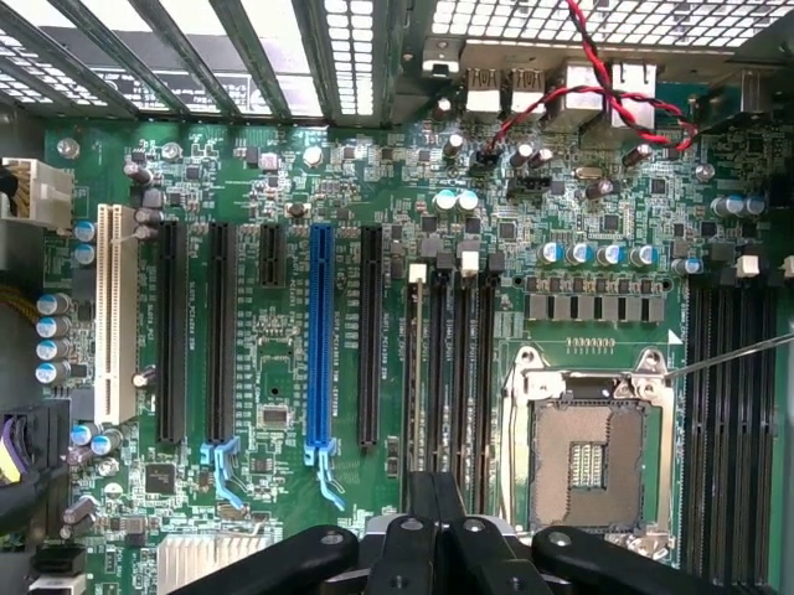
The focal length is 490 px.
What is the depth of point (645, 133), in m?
0.11
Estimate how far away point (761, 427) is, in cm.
21.3
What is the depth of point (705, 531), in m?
0.22
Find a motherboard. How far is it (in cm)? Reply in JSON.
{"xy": [318, 315], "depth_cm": 19.9}
